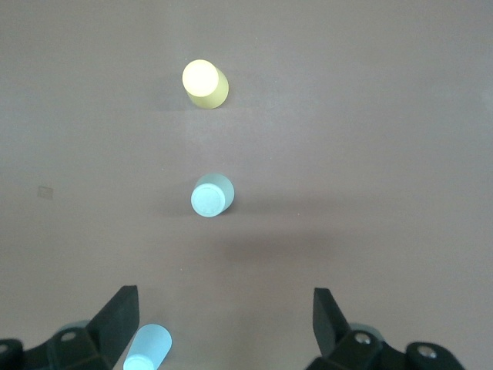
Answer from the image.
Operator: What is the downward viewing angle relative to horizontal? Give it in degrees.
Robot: approx. 83°
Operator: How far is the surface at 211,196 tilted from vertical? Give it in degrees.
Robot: approx. 86°
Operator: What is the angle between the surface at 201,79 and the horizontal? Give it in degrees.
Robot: approx. 6°
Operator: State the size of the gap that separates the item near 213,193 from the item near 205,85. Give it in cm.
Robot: approx. 11 centimetres
